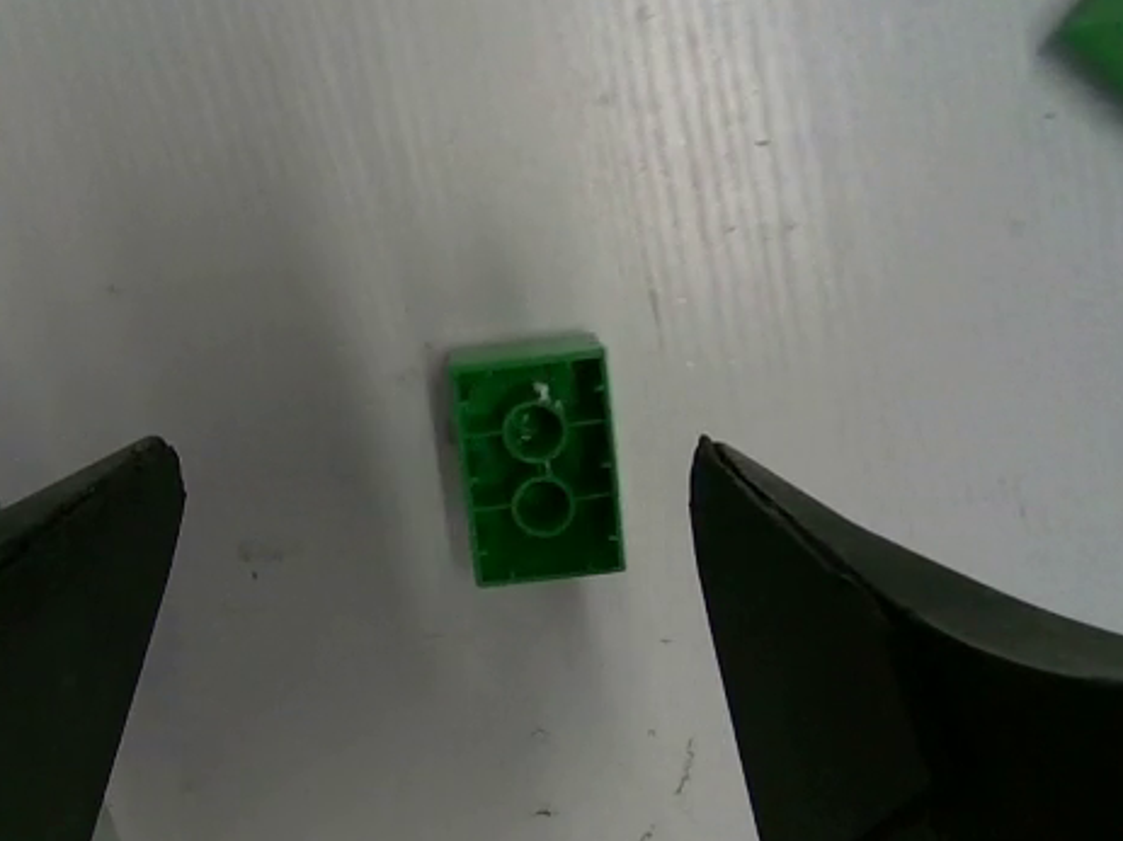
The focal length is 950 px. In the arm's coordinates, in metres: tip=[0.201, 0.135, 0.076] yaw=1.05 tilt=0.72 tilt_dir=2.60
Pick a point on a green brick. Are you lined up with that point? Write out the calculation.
Green brick: at (529, 401)
Going straight down, the gripper lands at: (440, 382)
Offset right in the picture: about 0.019 m
Offset up in the picture: about 0.001 m
Picture right, in the arm's axes = (cos(yaw), sin(yaw)) = (cos(1.05), sin(1.05)) = (0.498, 0.867)
Picture up, in the arm's axes = (-sin(yaw), cos(yaw)) = (-0.867, 0.498)
Move = offset right * picture right + offset up * picture up = 0.019 * (0.498, 0.867) + 0.001 * (-0.867, 0.498) = (0.009, 0.017) m
New position = tip + move = (0.201, 0.135) + (0.009, 0.017) = (0.210, 0.152) m
Distance to move = sqrt(0.009^2 + 0.017^2) = 0.019 m
Lined up (within 0.02 m)? 0.019 < 0.02, so yes
